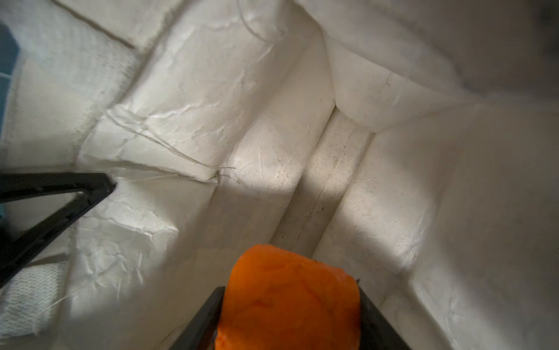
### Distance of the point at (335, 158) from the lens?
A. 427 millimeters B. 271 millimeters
B. 271 millimeters

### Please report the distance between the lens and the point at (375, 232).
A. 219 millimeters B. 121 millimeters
A. 219 millimeters

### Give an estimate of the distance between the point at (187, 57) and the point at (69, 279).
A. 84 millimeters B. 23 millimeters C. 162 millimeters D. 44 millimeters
C. 162 millimeters

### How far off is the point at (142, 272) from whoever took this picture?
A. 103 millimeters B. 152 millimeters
B. 152 millimeters

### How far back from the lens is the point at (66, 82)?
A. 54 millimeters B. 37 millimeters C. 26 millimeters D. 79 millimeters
D. 79 millimeters

